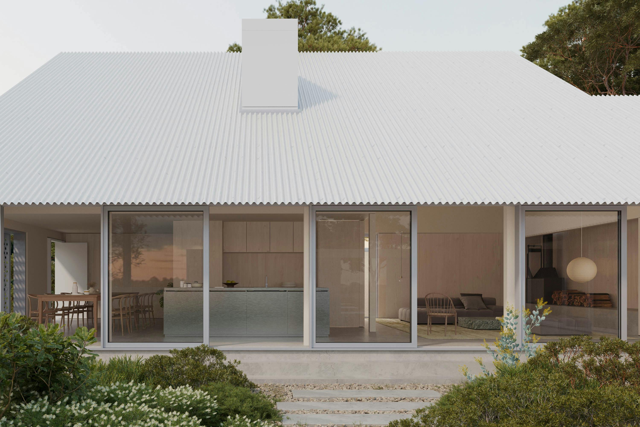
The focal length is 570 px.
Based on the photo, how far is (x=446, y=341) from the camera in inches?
385

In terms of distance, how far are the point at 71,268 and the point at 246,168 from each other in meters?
9.11

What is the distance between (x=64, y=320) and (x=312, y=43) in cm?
1560

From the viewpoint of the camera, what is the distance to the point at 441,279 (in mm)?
16141

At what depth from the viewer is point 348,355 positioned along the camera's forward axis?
358 inches

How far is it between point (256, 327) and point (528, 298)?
474cm

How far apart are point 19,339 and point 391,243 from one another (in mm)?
5883

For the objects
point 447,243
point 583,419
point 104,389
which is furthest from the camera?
point 447,243

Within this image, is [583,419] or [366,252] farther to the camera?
[366,252]

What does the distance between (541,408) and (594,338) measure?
5.39 m

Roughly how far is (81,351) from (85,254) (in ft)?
39.7

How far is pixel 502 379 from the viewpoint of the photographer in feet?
17.7

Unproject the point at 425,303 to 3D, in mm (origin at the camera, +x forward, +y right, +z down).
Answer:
(13867, 2596, 2193)

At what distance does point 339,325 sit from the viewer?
31.0ft

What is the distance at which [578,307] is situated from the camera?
30.7 feet

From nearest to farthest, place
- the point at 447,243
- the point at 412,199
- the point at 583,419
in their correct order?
1. the point at 583,419
2. the point at 412,199
3. the point at 447,243

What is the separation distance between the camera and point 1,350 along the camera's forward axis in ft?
15.4

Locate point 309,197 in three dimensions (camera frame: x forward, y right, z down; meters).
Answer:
(8.98, -0.17, -0.26)

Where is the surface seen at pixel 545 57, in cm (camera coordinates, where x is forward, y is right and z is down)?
(2308, 919, -636)

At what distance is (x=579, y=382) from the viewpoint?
5801mm

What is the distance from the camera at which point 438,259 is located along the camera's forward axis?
16188 millimetres

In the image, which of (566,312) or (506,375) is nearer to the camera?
(506,375)

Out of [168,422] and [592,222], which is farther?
[592,222]
